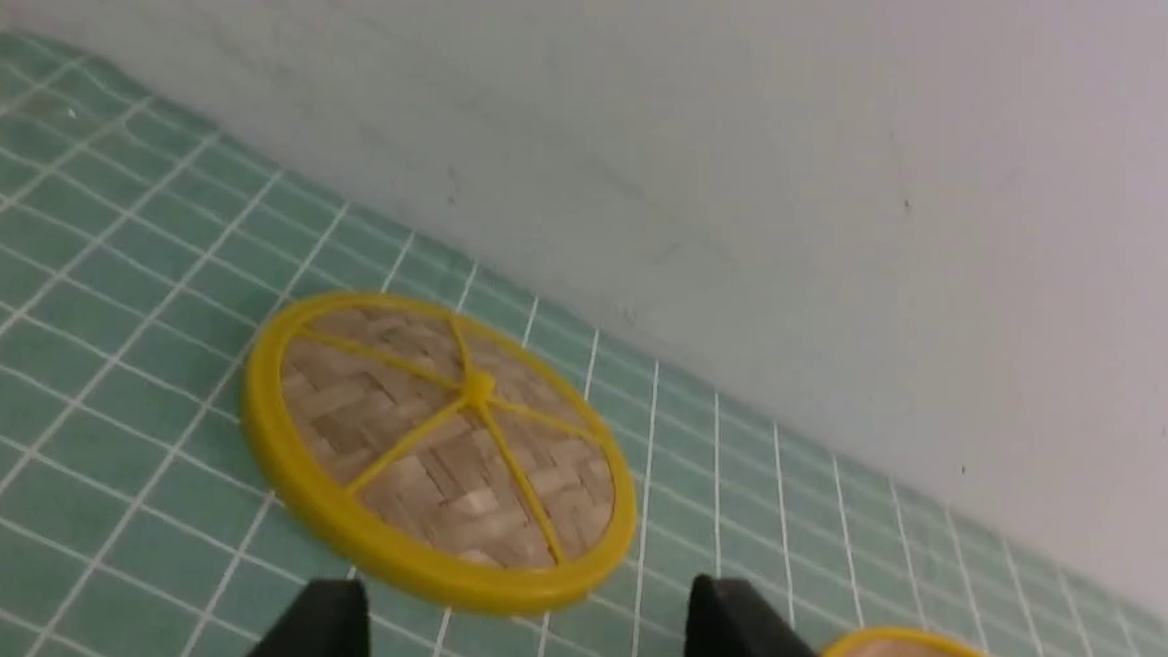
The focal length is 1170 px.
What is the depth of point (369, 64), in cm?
75.3
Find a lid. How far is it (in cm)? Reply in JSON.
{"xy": [433, 451], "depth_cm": 55.7}
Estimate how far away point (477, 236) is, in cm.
80.5
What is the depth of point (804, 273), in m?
0.789
